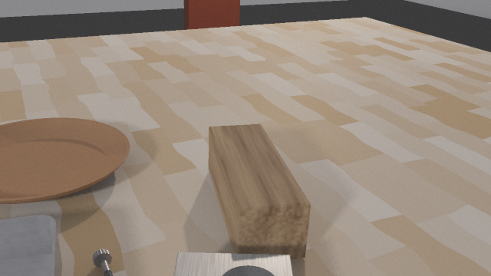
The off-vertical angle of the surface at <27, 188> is 90 degrees.
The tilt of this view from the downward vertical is 65 degrees.
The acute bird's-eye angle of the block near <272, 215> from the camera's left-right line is 78 degrees.
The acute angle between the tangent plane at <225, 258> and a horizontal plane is 0 degrees.
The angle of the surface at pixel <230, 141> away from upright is 90 degrees.
